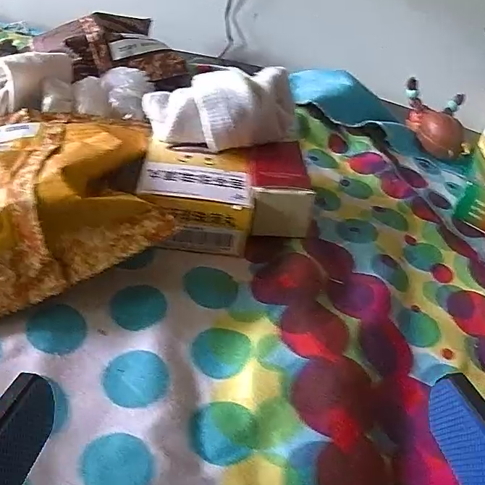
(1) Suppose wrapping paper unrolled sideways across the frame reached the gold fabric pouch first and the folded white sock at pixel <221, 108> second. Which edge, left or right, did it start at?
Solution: left
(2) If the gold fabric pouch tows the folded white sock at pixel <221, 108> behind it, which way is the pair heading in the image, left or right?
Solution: left
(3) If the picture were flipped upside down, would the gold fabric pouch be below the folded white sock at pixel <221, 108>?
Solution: no
